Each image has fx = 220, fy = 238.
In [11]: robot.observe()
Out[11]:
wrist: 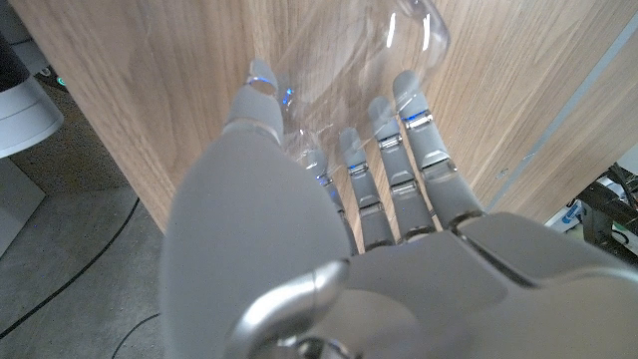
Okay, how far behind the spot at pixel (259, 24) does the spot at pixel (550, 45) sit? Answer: roughly 7.0cm
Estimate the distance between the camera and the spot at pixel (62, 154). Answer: roughly 90.7cm
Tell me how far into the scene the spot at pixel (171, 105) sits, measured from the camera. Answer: roughly 14.7cm
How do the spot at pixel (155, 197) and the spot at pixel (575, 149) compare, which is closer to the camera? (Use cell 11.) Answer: the spot at pixel (155, 197)
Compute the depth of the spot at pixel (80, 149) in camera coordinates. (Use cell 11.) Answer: roughly 91.2cm
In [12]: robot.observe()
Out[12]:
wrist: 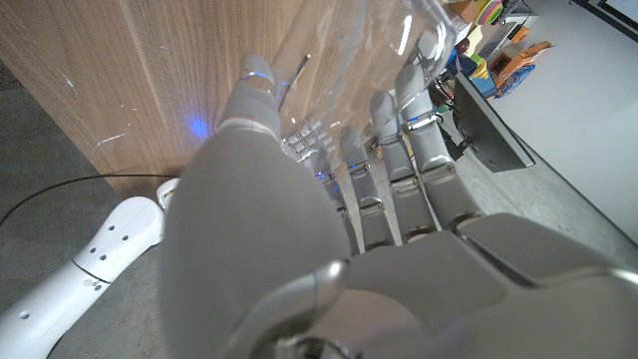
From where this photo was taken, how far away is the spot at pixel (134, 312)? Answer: roughly 67.5cm
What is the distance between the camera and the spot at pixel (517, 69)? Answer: roughly 155.6cm
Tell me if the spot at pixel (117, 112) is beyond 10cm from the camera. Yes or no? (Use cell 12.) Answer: yes
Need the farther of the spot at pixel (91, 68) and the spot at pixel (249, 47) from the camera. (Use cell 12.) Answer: the spot at pixel (249, 47)
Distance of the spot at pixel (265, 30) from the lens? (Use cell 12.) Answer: roughly 33.3cm
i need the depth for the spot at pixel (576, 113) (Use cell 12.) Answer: roughly 154.7cm
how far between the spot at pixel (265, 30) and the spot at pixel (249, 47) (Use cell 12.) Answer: roughly 3.4cm
